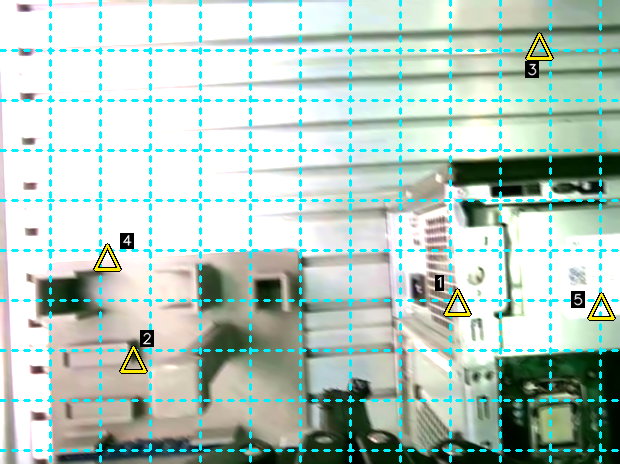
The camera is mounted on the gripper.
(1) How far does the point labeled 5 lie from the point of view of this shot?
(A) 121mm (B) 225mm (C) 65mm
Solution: (B) 225mm
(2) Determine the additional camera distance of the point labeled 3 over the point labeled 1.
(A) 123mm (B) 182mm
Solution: (B) 182mm
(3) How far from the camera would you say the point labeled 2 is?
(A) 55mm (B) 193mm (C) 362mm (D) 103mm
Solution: (C) 362mm
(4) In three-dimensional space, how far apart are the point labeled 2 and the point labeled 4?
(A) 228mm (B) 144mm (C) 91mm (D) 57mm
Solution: (C) 91mm
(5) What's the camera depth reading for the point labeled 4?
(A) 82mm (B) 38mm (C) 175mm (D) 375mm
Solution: (D) 375mm
